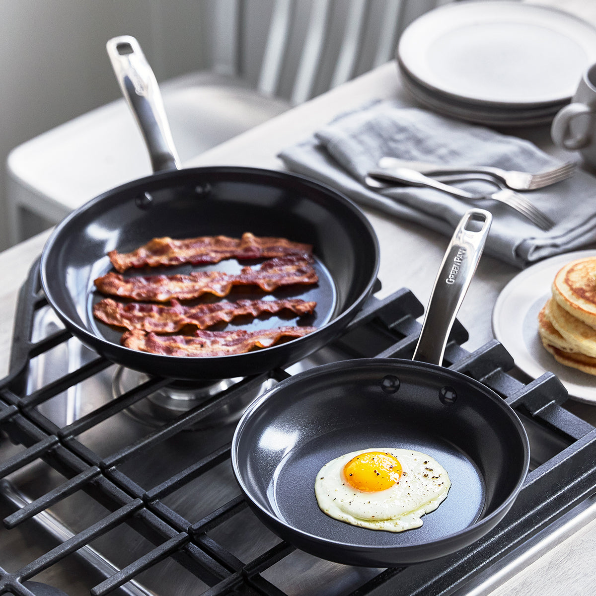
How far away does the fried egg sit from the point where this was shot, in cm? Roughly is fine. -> ~80 cm
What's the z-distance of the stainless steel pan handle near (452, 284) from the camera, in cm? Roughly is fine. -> ~86 cm
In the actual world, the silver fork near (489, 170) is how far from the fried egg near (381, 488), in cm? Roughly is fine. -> ~43 cm
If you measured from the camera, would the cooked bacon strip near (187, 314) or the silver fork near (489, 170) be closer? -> the cooked bacon strip
